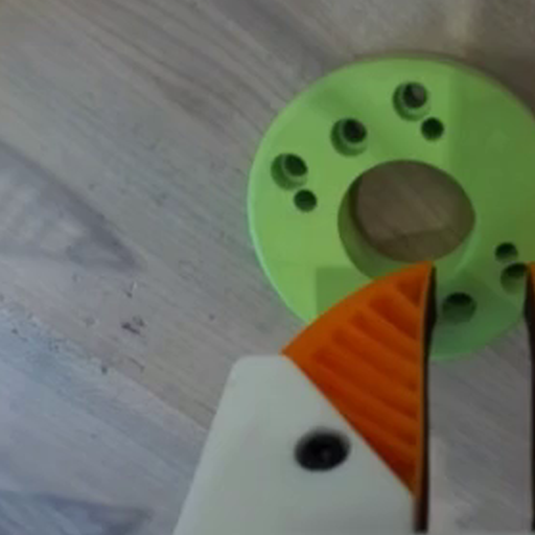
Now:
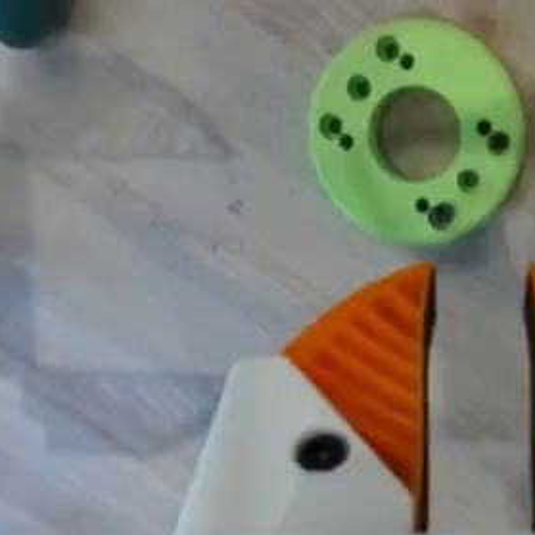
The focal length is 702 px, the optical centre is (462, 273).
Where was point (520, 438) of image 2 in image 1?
out of view
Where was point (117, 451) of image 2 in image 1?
out of view
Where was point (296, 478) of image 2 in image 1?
on the gripper
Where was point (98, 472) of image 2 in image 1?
out of view
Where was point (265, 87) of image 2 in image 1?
[180, 183]
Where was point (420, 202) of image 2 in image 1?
hidden
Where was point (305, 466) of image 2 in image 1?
on the gripper
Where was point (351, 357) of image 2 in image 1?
on the gripper
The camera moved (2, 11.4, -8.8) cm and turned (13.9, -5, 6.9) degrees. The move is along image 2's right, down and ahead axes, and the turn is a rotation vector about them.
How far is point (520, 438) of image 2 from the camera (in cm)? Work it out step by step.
Same point in image 1: out of view, so can't triangulate
Estimated depth: about 32.4 cm
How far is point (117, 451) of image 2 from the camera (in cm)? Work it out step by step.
Same point in image 1: out of view, so can't triangulate
Estimated depth: about 34.1 cm
